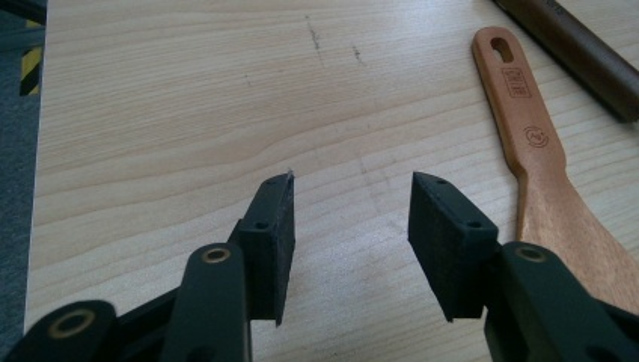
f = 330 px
Q1. How far is the wooden spatula at pixel (537, 168) from where the picture was taken? Use centimetres.
A1. Somewhere near 14.8 cm.

Q2. Distance of the surface at (335, 107) relative to the dark wooden handle at pixel (588, 52)? Use centimetres.
A2. Close to 13.8 cm.

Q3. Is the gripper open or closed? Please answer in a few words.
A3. The gripper is open.

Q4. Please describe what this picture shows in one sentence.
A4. A black two-fingered gripper is positioned above a light wood-grain table, with a brown spatula and a dark brown, rod-like object lying on the right side.

Q5. i need the depth for the dark wooden handle at pixel (588, 52)
Use centimetres.
A5. 17.2 cm or so.

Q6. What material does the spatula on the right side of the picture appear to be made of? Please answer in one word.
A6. Wood

